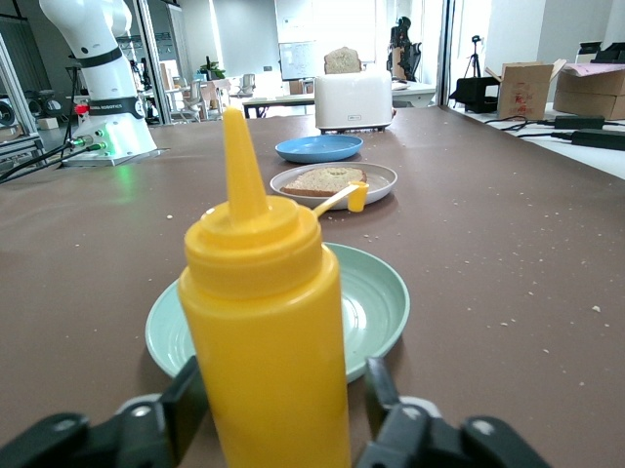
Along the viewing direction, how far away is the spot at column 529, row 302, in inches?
~12.2 inches
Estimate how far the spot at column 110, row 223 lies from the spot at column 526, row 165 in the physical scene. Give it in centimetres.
~70.6 centimetres
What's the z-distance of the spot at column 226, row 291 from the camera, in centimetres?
~9.2 centimetres
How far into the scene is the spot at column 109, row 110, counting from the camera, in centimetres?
~93.6 centimetres
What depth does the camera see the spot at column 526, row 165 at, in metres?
~0.685 metres
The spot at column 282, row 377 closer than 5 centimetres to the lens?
no
